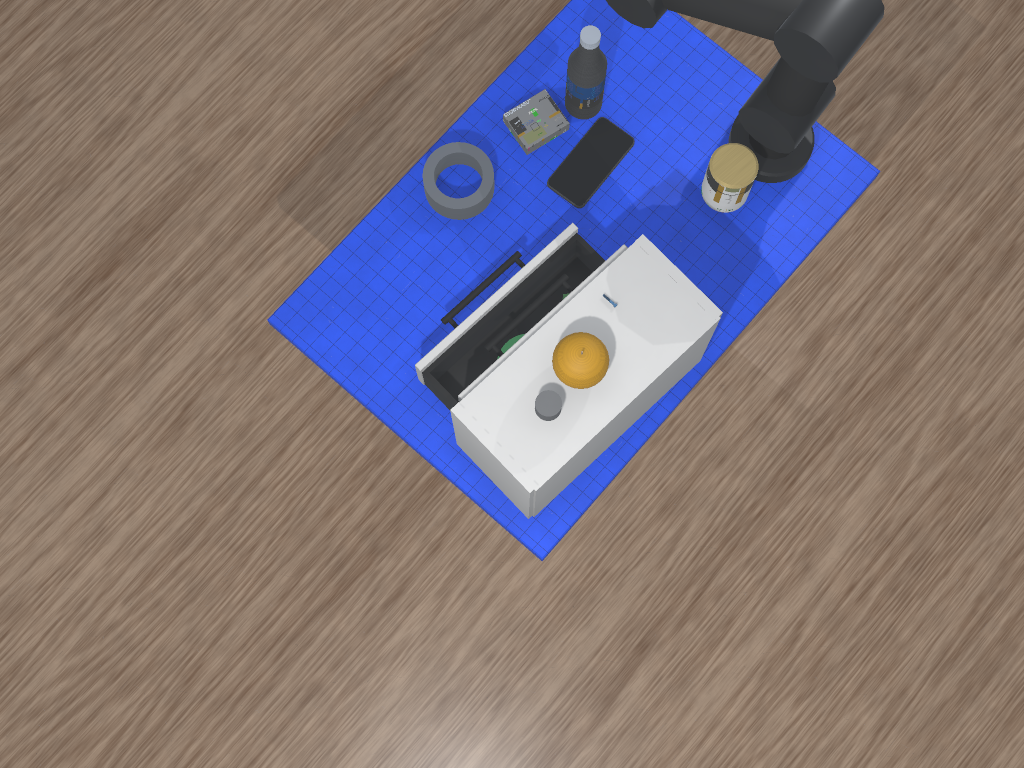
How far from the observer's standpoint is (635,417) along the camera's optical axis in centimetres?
220.0

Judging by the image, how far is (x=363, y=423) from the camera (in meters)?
3.077

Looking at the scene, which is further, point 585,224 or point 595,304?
point 585,224

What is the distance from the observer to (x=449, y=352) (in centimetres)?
218.0

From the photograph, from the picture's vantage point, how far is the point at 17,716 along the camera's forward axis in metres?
2.937

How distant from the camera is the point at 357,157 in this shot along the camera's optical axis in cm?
321.9

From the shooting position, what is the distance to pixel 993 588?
9.817 feet

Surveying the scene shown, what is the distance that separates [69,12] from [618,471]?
184.4cm

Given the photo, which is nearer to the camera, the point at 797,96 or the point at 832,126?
the point at 797,96

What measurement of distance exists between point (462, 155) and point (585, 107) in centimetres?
20.8

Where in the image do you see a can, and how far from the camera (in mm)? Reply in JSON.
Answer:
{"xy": [729, 177], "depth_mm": 2223}

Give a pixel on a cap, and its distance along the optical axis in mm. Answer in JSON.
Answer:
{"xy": [548, 405], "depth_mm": 1985}

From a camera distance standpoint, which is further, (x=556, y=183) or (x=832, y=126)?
(x=832, y=126)

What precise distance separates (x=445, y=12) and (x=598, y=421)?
158.7cm

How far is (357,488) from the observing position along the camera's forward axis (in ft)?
9.988

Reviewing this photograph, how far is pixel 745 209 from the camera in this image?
2327 mm

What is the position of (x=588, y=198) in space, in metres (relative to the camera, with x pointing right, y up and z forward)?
(0.120, 0.292, 2.324)

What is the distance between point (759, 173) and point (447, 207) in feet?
1.608

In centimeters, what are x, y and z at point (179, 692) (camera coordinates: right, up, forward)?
(-66.3, -61.5, 294.7)
